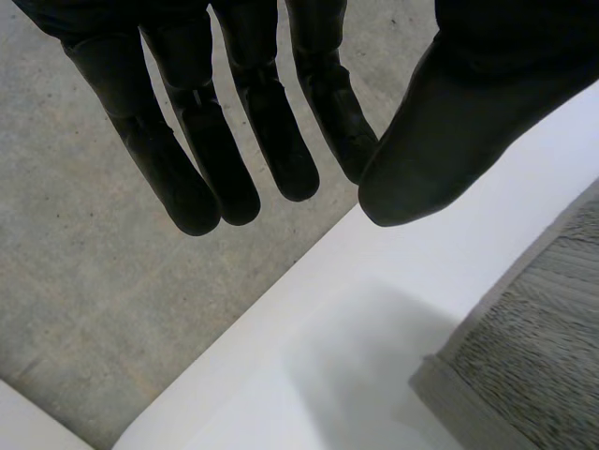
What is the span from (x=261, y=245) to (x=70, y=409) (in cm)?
30.7

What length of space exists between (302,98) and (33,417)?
492 mm

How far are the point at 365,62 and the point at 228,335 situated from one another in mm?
404

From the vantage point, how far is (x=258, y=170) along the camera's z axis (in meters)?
0.478

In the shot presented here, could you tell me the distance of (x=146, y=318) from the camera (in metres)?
0.458

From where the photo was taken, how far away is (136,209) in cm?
44.5

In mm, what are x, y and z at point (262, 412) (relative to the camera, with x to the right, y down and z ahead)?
(-28, 135, 268)

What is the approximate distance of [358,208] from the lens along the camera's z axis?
0.487 m

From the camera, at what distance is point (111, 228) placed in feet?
1.444

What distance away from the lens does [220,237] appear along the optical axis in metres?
0.474

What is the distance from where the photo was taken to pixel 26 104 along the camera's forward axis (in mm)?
408

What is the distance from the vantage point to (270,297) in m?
0.456

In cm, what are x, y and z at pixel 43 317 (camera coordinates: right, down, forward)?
(-30.4, 10.5, 43.0)

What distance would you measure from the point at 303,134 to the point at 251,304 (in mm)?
236

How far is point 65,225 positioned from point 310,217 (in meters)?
0.298

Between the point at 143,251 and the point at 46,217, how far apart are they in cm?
11.3

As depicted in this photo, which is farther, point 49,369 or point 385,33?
point 385,33

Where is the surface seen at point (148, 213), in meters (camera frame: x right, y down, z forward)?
(-0.186, -0.018, 0.449)

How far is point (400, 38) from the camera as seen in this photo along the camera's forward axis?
511mm

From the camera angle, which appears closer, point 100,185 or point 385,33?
point 100,185
